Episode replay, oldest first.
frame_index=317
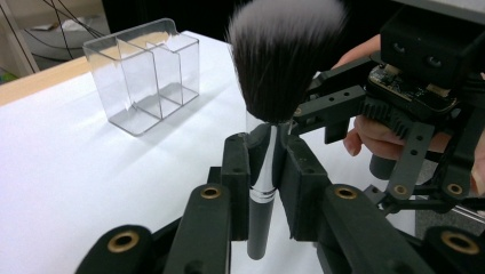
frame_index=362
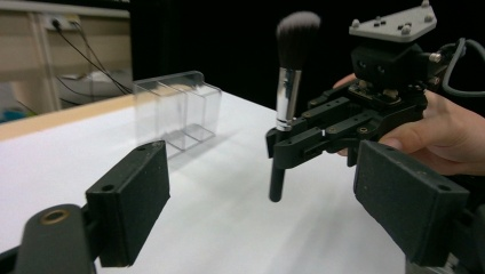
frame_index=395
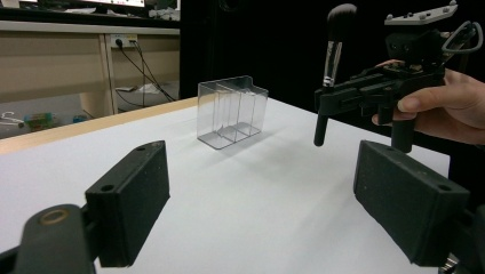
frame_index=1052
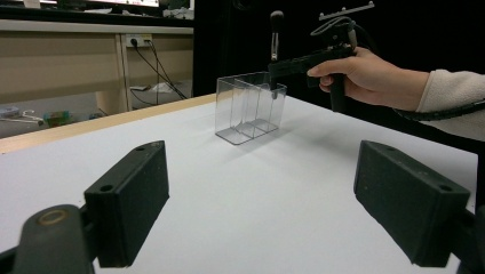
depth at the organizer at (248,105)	40 cm
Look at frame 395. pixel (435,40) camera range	25 cm
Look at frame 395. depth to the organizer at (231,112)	41 cm
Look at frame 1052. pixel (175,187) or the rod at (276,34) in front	pixel (175,187)
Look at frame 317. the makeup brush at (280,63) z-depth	7 cm
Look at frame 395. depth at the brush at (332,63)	26 cm
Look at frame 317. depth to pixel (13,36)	126 cm
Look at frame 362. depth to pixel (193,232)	27 cm
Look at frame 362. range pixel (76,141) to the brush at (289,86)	35 cm
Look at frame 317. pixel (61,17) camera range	138 cm
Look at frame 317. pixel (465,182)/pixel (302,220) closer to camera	pixel (302,220)
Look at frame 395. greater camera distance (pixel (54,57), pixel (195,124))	pixel (54,57)
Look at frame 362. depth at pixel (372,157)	9 cm
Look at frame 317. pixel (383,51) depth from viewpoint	14 cm
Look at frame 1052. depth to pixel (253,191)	33 cm
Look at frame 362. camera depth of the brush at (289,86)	17 cm
